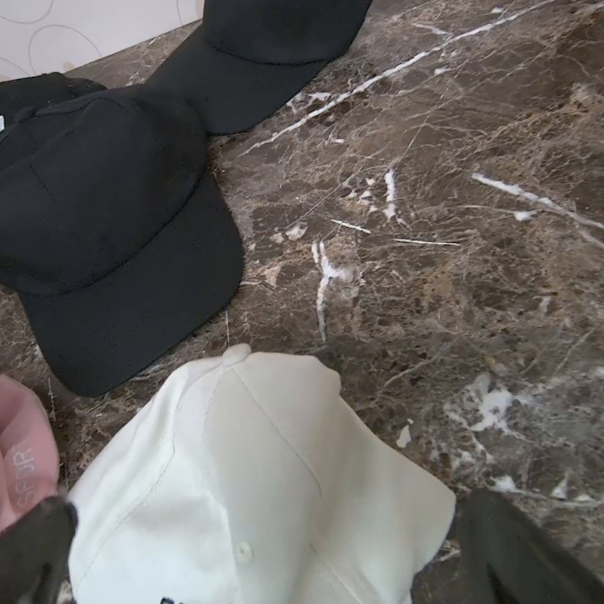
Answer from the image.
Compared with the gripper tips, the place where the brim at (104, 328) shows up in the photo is higher.
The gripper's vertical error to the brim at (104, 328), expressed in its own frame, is 6.8 cm down.
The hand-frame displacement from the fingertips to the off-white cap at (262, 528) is 0.4 cm to the left, 5.8 cm down and 3.6 cm forward.
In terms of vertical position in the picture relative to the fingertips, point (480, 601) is further down.
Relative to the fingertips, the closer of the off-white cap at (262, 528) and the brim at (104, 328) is the off-white cap.
